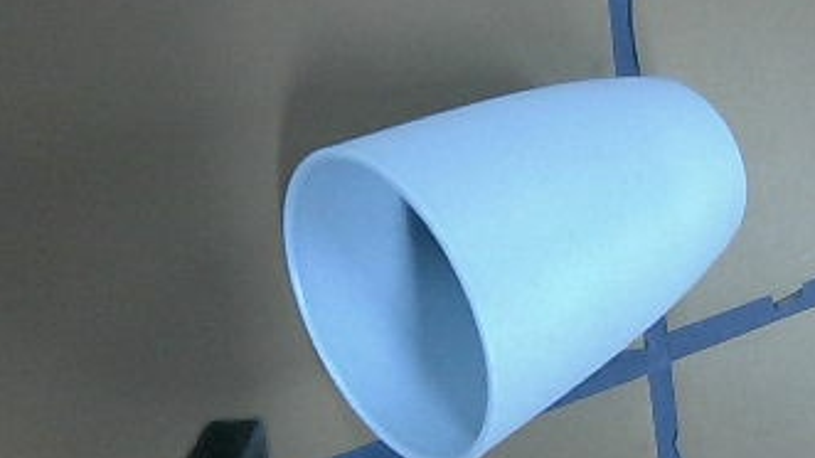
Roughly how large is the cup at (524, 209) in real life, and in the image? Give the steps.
True size ~ 11.1 cm
Endpoints: (323, 359), (689, 88)
Apparent size = sqrt((689 - 323)**2 + (359 - 88)**2) = 455 px
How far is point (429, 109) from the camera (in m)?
0.295
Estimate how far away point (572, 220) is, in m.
0.238
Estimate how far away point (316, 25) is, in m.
0.276
